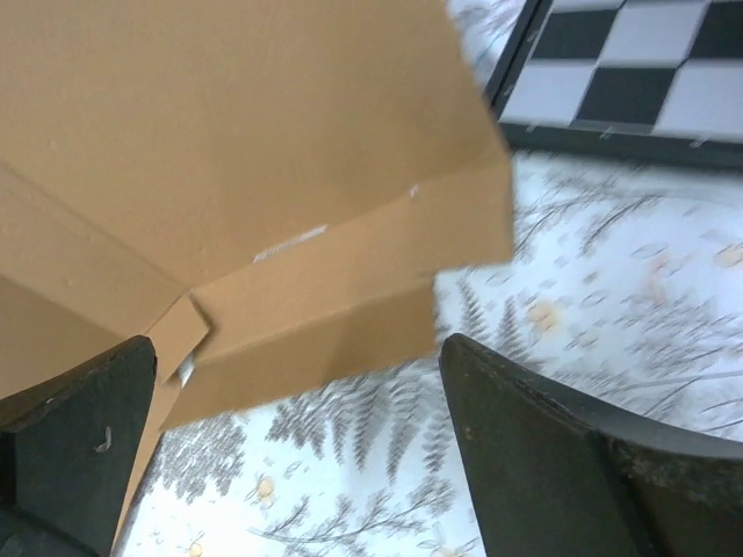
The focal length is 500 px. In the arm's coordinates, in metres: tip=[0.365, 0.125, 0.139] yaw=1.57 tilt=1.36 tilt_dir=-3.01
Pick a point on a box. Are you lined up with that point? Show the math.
Box: pixel (197, 173)
Going straight down, the gripper lands at: (442, 417)
Gap right in the image ≈ -0.100 m
Gap up in the image ≈ 0.136 m
Image right, in the arm's axes = (cos(yaw), sin(yaw)) = (cos(1.57), sin(1.57)) = (0.001, 1.000)
Image up, in the arm's axes = (-sin(yaw), cos(yaw)) = (-1.000, 0.001)
Move = gap right × image right + gap up × image up = -0.100 × (0.001, 1.000) + 0.136 × (-1.000, 0.001) = (-0.136, -0.100) m
Target = tip + move = (0.365, 0.125) + (-0.136, -0.100) = (0.229, 0.025) m
Length of the move = √((-0.136)² + (-0.100)²) = 0.169 m
Lined up (within 0.02 m)? 0.169 ≥ 0.02, so no
